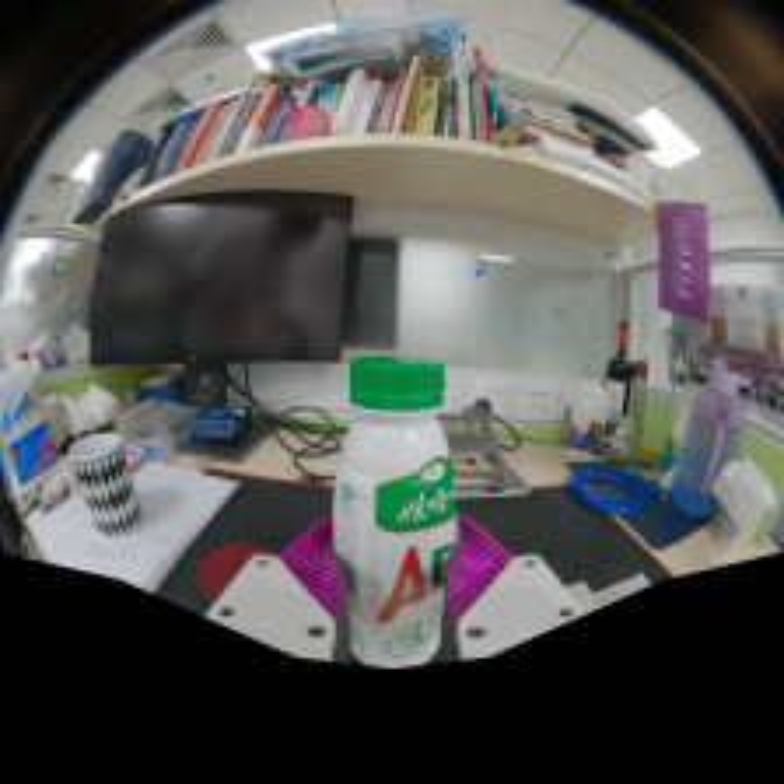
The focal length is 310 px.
Relative to the dark monitor, the white plastic bottle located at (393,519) is on the right in the image.
The white plastic bottle located at (393,519) is offset from the green cap located at (376,383), in the camera's directions, by 0.6 cm right, 4.6 cm down and 0.3 cm back.
Pushing the dark monitor to the green cap located at (376,383) moves it, in depth from the camera, closer
